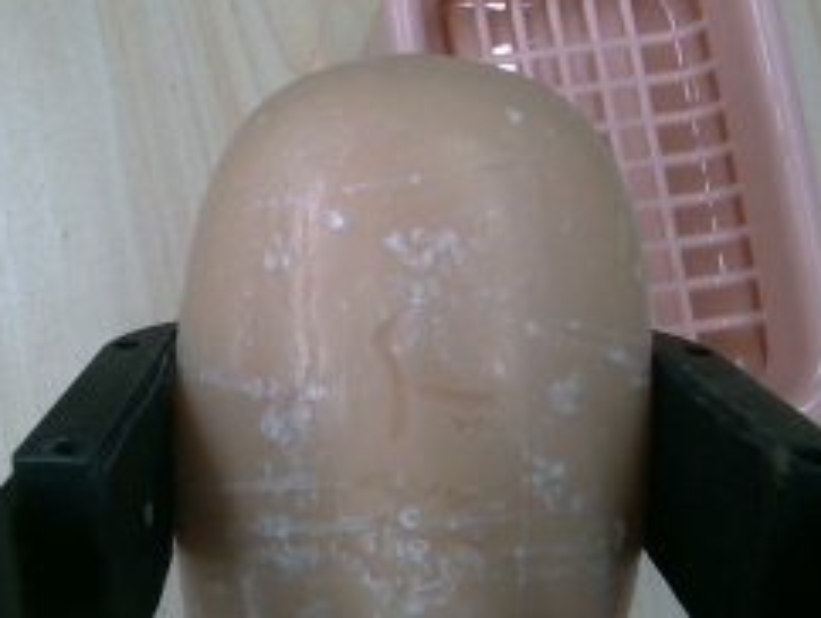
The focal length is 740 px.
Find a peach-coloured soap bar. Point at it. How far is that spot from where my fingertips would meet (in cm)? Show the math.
Where the fingertips would meet: at (386, 361), depth ≈ 11.2 cm
Peach-coloured soap bar: at (412, 402), depth ≈ 6.9 cm
Forward = object depth − fingertip depth = 6.9 − 11.2 = -4.3 cm
Right of the fingertips ≈ -0.1 cm
Down from the fingertips ≈ 0.1 cm
Total distance = √(forward² + right² + down²) = √((-4.3)² + (-0.1)² + 0.1²) = 4.3 cm
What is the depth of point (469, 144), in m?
0.07
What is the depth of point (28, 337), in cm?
18.0
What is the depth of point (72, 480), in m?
0.06
